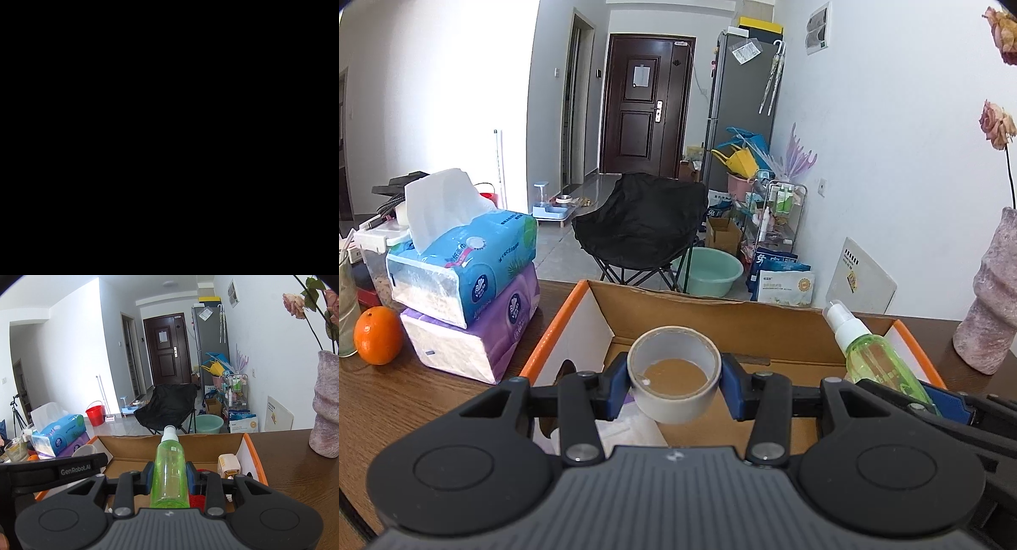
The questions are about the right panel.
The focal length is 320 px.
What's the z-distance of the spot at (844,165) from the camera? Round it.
Approximately 1.3 m.
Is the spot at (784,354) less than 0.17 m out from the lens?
No.
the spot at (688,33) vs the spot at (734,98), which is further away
The spot at (688,33).
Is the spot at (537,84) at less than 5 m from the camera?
Yes.
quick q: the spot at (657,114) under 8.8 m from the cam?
Yes.
